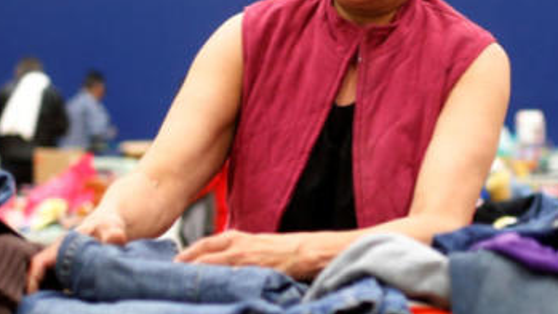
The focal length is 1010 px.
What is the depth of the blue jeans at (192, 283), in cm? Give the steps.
Edges: (52, 265), (303, 288)
Actual size ≈ 31.3 cm
Size in the image = sqrt((303 - 52)^2 + (288 - 265)^2) = 252 px
Distance = focal length * actual size / size in the image = 1010 * 31.3 / 252 = 125.4 cm
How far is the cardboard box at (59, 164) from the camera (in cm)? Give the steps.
Edges: (33, 182), (86, 153)
Actual size ≈ 38.1 cm
Size in the image = sqrt((86 - 33)^2 + (182 - 153)^2) = 60 px
Distance = focal length * actual size / size in the image = 1010 * 38.1 / 60 = 641.4 cm
